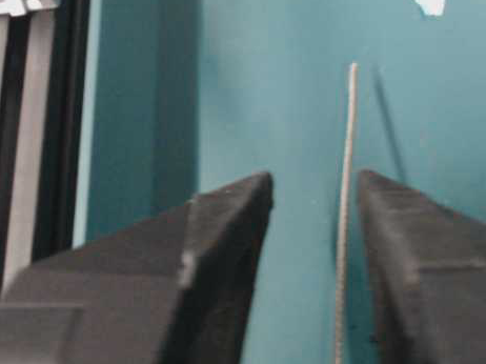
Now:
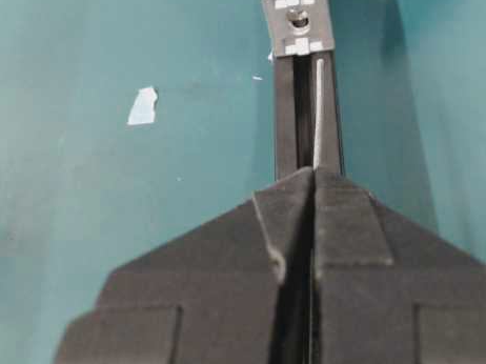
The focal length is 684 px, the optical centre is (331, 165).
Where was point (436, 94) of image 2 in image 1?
[224, 37]
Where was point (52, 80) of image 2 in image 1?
out of view
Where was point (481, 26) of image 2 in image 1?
out of view
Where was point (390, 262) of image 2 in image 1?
on the gripper
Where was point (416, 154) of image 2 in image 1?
[188, 118]
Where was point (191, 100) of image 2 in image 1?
out of view
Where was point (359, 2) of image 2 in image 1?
out of view
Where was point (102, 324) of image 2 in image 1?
on the gripper
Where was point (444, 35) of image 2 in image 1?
out of view
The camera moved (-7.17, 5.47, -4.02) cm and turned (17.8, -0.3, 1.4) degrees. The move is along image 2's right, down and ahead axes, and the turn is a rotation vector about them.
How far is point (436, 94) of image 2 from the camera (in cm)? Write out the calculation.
Match in image 1: (224, 37)
Lens distortion: small
Corrected for the turn = (224, 37) rotated by (-17.8, 0.3, -1.4) degrees = (228, 254)
Shift in x = 228 - 436 = -208 px
Pixels from centre = 228 - 331 = -103 px
Depth = (focal length · move right - pixels from centre · move ahead) / shift = (684 · (-7.17) - (-103) · (-4.02)) / (-208) = (-4904.28 - 414.06) / (-208) = -5318.34 / (-208) = 25.6 cm
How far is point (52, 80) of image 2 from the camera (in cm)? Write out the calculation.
Match in image 1: out of view, so can't triangulate
Depth by eye ≈ 28.4 cm
